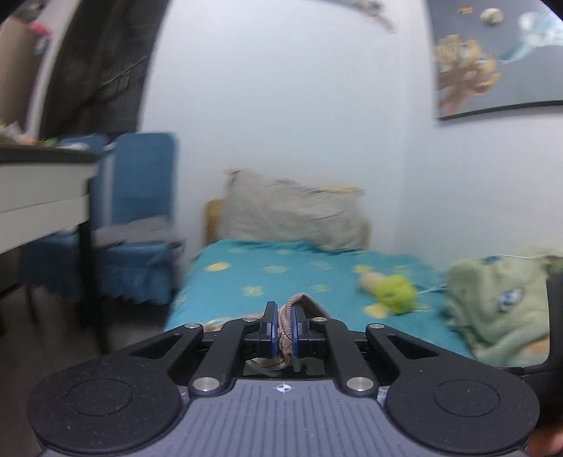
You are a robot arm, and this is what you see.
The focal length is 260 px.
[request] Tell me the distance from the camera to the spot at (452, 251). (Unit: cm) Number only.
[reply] 107.1
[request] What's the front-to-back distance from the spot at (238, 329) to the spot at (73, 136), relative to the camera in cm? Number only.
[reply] 104.1
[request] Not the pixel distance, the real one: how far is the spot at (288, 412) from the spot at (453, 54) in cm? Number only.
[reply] 154.7
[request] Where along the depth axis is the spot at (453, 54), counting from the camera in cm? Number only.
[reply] 84.7
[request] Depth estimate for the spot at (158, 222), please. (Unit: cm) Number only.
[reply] 117.2
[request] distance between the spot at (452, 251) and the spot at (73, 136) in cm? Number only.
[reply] 225.8
